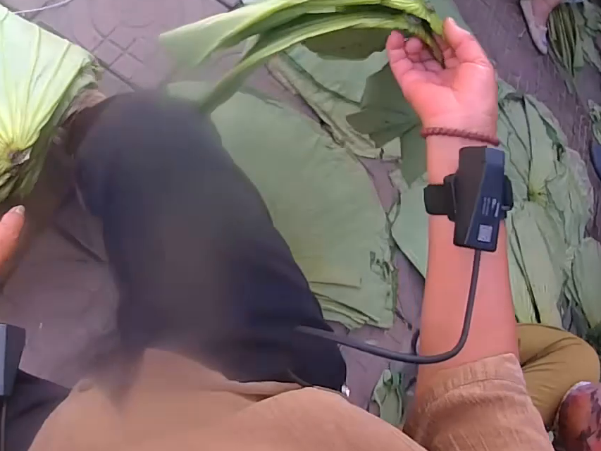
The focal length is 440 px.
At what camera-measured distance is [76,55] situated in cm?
47.1

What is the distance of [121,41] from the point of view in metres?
0.770

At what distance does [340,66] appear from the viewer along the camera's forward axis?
924 mm

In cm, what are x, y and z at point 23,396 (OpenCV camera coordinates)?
(-24.8, 15.8, 31.6)

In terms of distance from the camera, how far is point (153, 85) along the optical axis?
2.534 ft

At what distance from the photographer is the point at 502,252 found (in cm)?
33.5

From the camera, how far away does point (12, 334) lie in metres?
0.310

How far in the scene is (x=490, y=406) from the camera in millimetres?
264

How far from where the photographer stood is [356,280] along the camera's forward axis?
888mm

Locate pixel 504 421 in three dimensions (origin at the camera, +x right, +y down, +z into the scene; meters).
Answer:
(0.146, 0.118, 0.245)

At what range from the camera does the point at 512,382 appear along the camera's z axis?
11.35 inches
